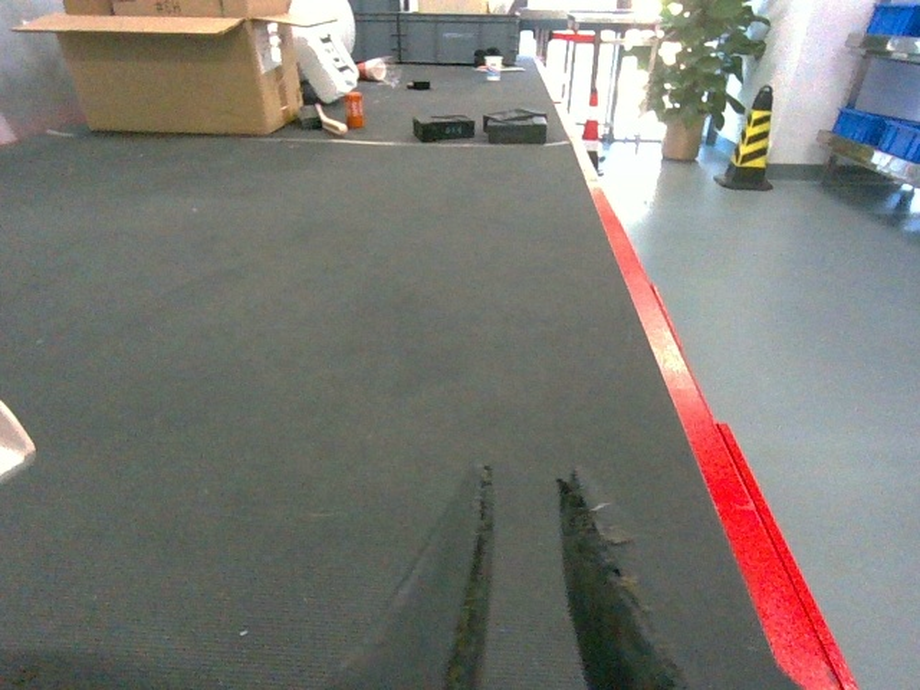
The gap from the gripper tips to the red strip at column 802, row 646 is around 30.1 centimetres.
